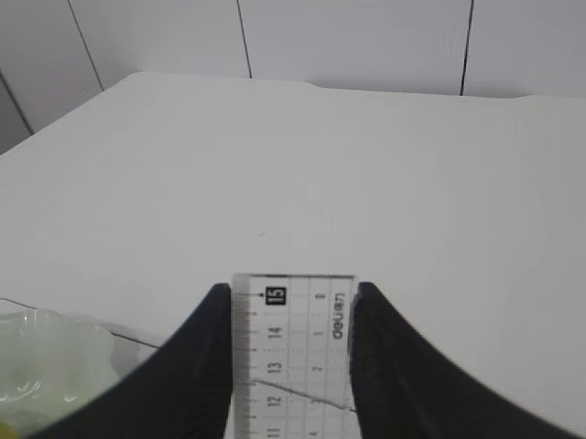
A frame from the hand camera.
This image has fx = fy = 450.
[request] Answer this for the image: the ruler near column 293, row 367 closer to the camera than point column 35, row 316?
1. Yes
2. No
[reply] 1
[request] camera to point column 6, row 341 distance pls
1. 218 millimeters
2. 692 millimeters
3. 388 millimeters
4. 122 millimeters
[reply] 3
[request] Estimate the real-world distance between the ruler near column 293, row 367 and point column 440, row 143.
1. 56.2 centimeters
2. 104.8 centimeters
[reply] 1
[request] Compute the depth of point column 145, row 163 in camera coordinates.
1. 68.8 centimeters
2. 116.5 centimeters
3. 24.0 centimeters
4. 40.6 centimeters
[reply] 1
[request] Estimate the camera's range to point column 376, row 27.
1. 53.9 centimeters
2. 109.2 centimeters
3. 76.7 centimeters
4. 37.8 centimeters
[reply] 3
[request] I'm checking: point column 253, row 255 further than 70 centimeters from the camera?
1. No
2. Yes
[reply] 1
